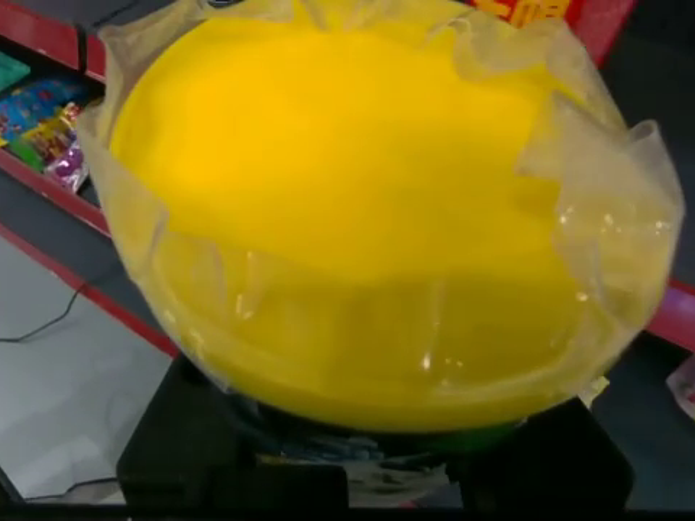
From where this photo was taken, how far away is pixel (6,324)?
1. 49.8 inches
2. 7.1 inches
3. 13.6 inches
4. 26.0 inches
1. 49.8 inches
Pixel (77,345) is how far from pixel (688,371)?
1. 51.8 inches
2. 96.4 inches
1. 51.8 inches
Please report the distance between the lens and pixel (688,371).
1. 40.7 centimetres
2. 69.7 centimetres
2. 69.7 centimetres
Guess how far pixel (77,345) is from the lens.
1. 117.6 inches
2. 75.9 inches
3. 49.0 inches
3. 49.0 inches
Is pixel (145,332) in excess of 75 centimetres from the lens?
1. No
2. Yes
2. Yes
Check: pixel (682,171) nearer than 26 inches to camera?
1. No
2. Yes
2. Yes
